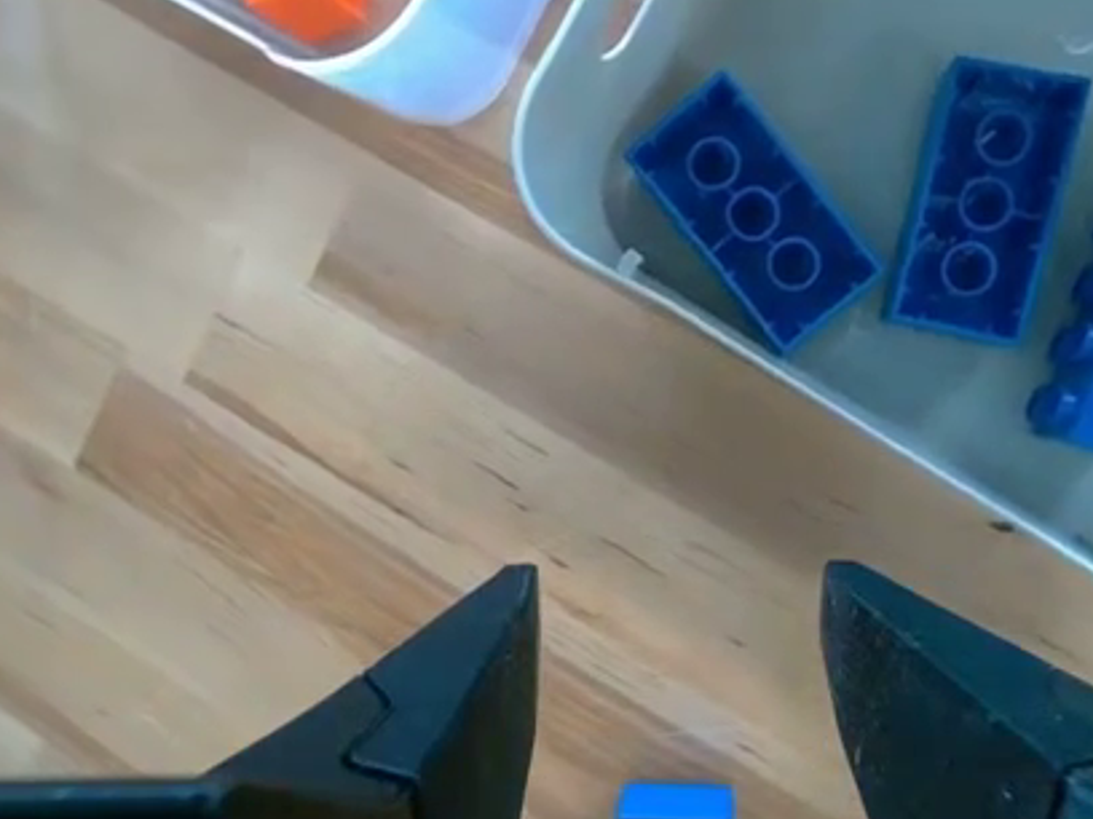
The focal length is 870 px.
With x set to the orange brick seen at x=304, y=9's center column, would img[:, :x] contain the blue block seen at x=743, y=202's center?
no
Rotate the picture so its right edge becomes the top. Is the blue block seen at x=743, y=202 now above or below the orange brick seen at x=304, y=9?
above
A horizontal line sweeps up the photo from the bottom edge. Which of the orange brick seen at x=304, y=9 or the blue block seen at x=743, y=202 does it touch first?
the blue block
